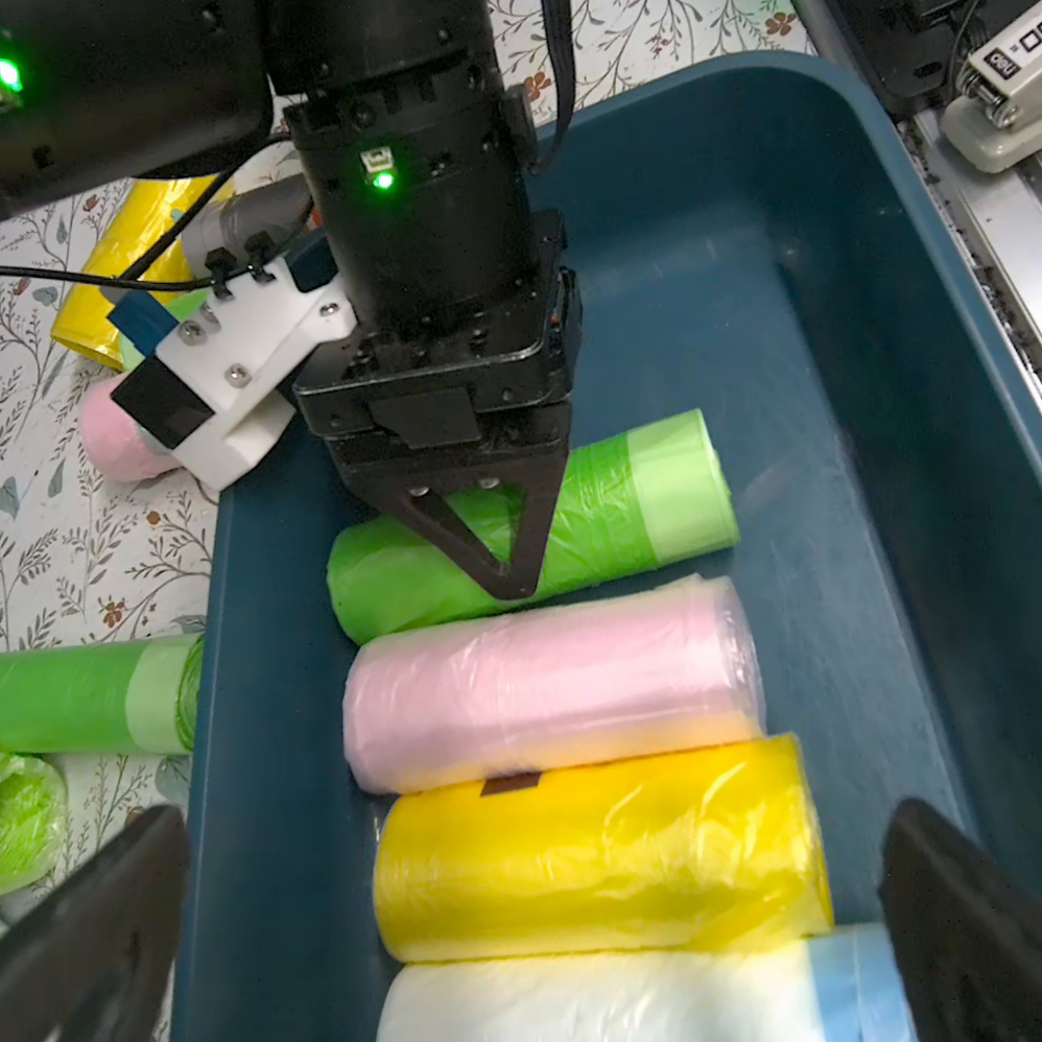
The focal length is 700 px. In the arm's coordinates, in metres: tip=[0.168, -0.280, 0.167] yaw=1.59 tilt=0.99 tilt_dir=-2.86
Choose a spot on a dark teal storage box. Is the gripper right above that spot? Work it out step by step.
Dark teal storage box: at (938, 467)
Going straight down, the gripper lands at: (683, 828)
Gap right in the image ≈ 0.082 m
Gap up in the image ≈ 0.090 m
Image right, in the arm's axes = (cos(yaw), sin(yaw)) = (cos(1.59), sin(1.59)) = (-0.019, 1.000)
Image up, in the arm's axes = (-sin(yaw), cos(yaw)) = (-1.000, -0.019)
Move = gap right × image right + gap up × image up = 0.082 × (-0.019, 1.000) + 0.090 × (-1.000, -0.019) = (-0.092, 0.080) m
Target = tip + move = (0.168, -0.280) + (-0.092, 0.080) = (0.076, -0.200) m
Length of the move = √((-0.092)² + 0.080²) = 0.122 m
Lined up (within 0.02 m)? 0.122 ≥ 0.02, so no
